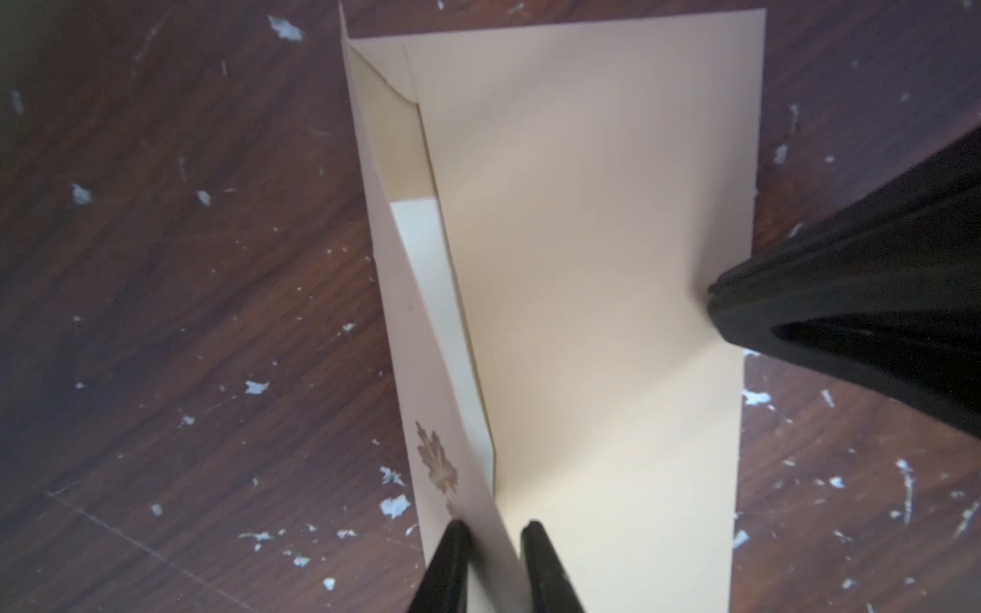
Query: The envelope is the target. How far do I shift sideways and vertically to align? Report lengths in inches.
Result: 0.7 inches right, then 3.3 inches up.
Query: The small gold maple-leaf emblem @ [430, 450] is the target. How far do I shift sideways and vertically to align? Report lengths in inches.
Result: 0.7 inches left, then 0.3 inches up.
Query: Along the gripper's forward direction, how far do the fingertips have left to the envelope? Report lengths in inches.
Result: Approx. 1.6 inches.
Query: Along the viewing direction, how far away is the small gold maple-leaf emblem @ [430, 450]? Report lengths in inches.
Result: Approx. 4.0 inches.
